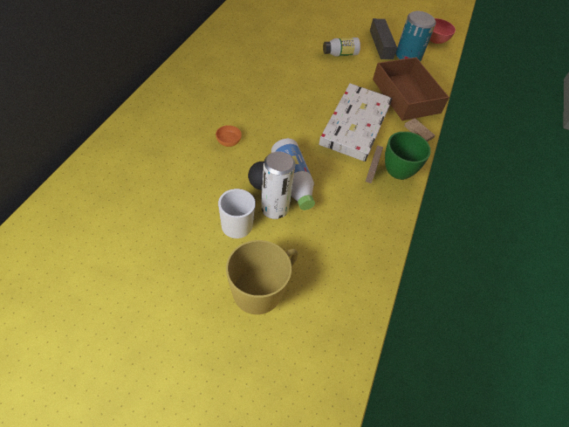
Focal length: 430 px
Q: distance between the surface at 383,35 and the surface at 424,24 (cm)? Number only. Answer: 12.1
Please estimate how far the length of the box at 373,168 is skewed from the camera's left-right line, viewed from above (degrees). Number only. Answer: 70
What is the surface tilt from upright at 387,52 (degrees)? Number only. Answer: 0
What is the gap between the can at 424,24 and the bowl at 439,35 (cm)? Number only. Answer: 5.9
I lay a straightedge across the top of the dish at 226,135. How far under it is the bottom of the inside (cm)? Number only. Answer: 1.4
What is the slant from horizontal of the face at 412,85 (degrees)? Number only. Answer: 1
